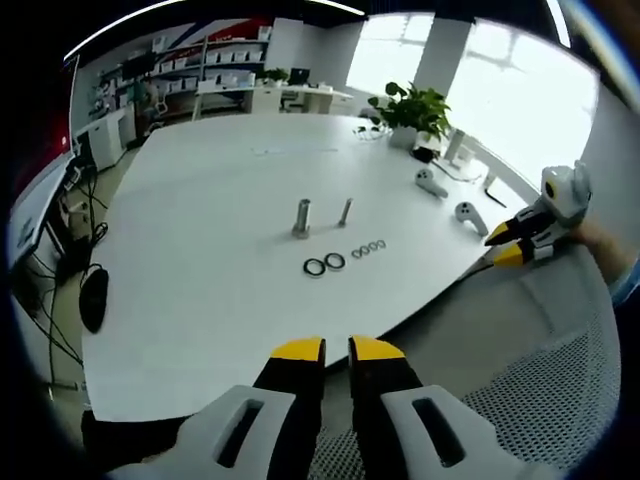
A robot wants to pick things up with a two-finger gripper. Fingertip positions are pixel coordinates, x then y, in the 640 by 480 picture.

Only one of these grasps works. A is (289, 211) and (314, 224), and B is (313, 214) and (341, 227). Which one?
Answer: A

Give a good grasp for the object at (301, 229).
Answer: [[285, 212], [320, 222]]

